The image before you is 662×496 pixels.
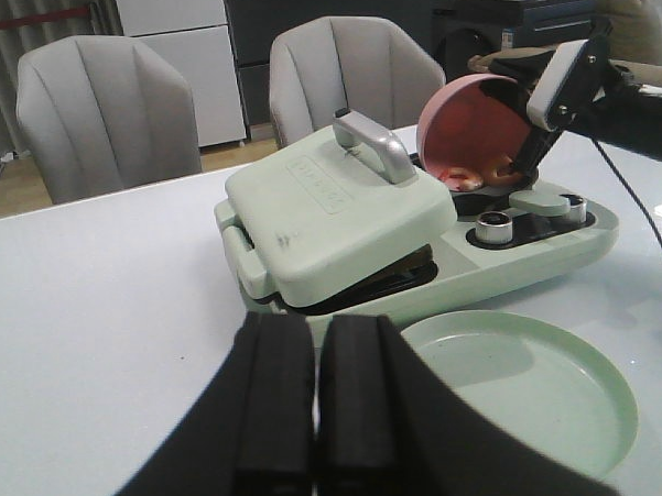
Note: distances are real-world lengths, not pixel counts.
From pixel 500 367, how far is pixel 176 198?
569 millimetres

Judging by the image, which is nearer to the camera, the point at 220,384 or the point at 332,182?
the point at 220,384

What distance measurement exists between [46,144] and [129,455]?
1300 millimetres

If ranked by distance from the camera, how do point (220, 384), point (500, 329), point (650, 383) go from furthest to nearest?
point (500, 329), point (650, 383), point (220, 384)

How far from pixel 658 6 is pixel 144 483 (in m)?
2.086

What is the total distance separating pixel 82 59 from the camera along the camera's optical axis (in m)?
1.578

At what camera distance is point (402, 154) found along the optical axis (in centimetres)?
46.0

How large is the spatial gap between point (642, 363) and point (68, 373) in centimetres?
49.0

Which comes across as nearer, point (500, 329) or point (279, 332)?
point (279, 332)

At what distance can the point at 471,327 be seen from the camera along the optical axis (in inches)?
18.88

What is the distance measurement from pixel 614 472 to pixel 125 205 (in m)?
0.723

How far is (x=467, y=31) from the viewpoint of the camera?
7.263 ft

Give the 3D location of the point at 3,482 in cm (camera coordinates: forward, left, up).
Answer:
(39.6, 23.6, -16.9)

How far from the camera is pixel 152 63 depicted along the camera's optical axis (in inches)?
63.15

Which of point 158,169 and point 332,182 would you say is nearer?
point 332,182

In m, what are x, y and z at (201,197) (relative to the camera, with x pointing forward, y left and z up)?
(0.830, 0.201, 0.078)

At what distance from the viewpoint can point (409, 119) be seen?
1448 mm

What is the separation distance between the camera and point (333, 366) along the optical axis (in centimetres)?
9.8

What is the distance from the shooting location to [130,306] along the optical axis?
0.584m

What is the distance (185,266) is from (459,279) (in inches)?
13.31

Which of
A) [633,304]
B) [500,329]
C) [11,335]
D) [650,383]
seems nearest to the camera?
[650,383]

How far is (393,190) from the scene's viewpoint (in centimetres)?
46.0

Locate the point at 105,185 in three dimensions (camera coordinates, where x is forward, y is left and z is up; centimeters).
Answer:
(165.8, 69.6, 19.4)
